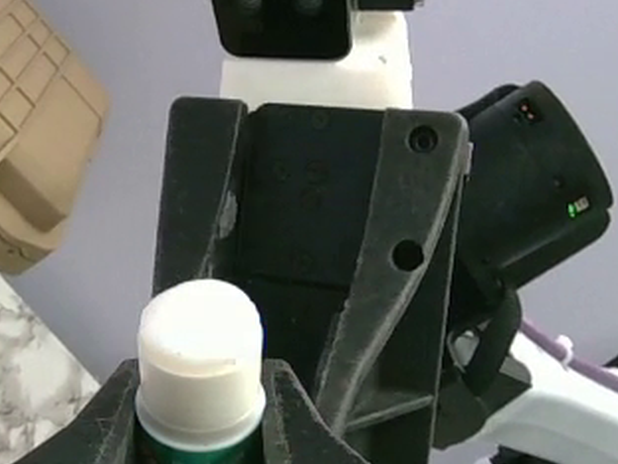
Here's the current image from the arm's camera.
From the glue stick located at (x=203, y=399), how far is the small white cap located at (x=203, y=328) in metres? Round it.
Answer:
roughly 0.01 m
